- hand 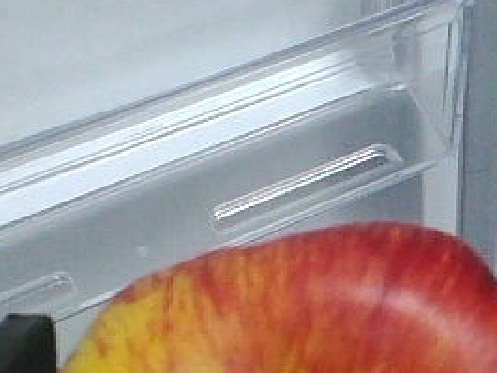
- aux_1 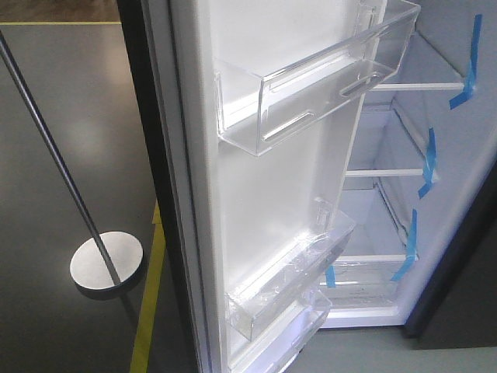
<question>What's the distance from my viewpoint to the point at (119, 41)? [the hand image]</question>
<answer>Approx. 15.1 inches.</answer>
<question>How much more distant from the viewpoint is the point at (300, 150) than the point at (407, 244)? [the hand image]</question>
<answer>Approx. 11.5 inches.</answer>
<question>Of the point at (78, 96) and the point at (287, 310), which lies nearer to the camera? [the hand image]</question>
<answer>The point at (287, 310).</answer>
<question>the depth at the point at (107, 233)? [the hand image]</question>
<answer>Approx. 14.8 inches.</answer>
